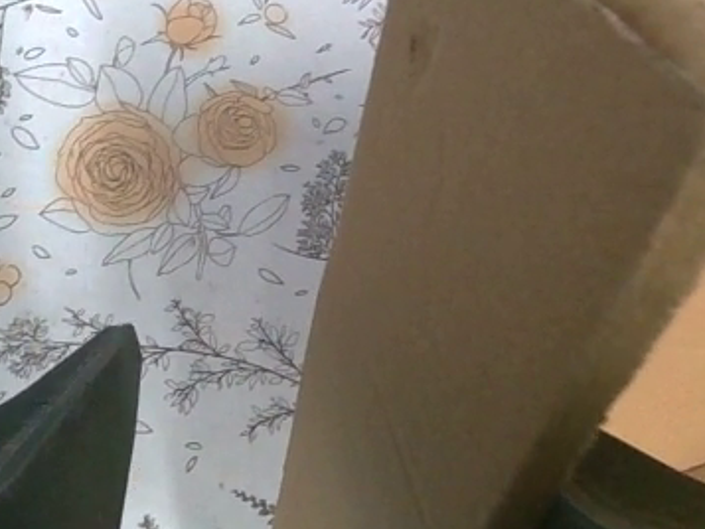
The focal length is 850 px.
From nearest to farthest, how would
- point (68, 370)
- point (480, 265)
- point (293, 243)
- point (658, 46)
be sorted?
1. point (658, 46)
2. point (480, 265)
3. point (68, 370)
4. point (293, 243)

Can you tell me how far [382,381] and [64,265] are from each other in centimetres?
16.8

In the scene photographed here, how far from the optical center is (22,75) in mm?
264

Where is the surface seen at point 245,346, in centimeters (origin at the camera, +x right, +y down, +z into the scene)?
(-3.4, 2.6, 27.1)

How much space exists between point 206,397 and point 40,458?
17.6 centimetres

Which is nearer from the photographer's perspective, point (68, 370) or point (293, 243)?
point (68, 370)

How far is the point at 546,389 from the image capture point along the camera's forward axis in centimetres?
8.4

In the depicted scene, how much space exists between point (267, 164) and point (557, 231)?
0.684 feet

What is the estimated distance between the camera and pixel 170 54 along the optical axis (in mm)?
279

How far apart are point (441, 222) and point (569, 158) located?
0.025 meters

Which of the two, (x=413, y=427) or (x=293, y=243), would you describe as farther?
(x=293, y=243)

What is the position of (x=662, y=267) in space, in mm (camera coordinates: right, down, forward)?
(25, 0, 71)

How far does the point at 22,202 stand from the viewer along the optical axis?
0.849 ft

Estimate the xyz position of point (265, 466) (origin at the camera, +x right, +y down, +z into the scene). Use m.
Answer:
(-0.028, 0.063, 0.267)

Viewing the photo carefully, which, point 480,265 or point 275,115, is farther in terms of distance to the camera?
point 275,115

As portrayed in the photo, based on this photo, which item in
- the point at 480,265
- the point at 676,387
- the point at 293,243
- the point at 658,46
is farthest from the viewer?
the point at 293,243

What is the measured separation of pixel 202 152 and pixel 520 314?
20.4 cm

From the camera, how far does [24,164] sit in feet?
0.855

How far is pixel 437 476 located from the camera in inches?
4.27

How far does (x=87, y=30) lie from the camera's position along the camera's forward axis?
27.2cm

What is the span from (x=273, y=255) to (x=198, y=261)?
2.5 centimetres

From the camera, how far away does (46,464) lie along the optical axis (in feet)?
0.305

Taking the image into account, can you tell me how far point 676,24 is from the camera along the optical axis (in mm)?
71
